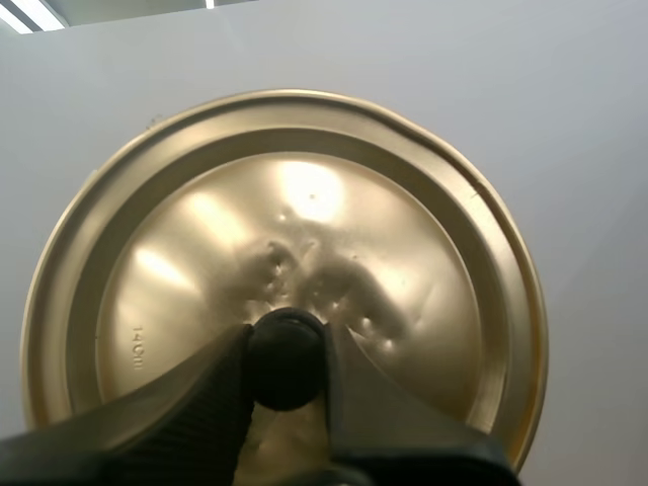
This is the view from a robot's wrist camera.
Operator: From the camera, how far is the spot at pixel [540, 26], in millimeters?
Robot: 424 mm
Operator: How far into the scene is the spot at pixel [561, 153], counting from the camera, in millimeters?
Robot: 466 mm
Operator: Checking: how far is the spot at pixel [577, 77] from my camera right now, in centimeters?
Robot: 45.1 cm
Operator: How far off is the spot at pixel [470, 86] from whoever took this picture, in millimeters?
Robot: 415 mm
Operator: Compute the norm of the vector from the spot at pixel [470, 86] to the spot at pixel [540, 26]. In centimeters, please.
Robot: 10.7 cm
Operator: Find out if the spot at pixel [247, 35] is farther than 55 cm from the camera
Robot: no
